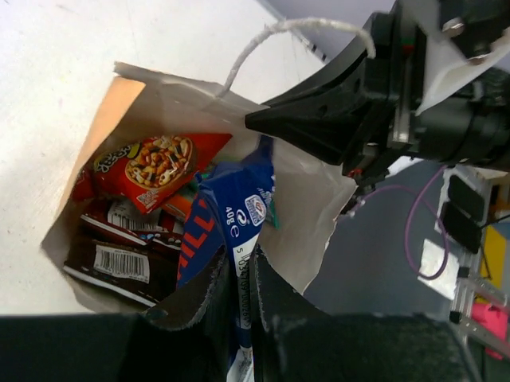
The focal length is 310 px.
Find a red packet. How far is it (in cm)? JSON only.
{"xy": [154, 163], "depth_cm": 29.3}
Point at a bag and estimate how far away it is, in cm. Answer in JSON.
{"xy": [307, 187], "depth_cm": 31.4}
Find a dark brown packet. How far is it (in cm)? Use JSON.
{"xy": [119, 263], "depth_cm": 24.1}
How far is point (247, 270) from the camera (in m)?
0.103
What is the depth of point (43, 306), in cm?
37.1
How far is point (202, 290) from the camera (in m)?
0.087
